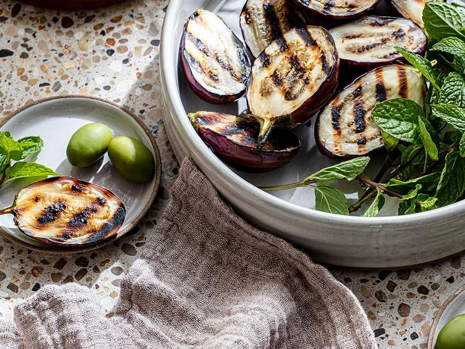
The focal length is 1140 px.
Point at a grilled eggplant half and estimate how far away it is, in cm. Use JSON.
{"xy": [292, 78], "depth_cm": 60.1}
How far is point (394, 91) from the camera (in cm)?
60.3
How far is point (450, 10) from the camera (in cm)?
62.3
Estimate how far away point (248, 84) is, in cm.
60.3
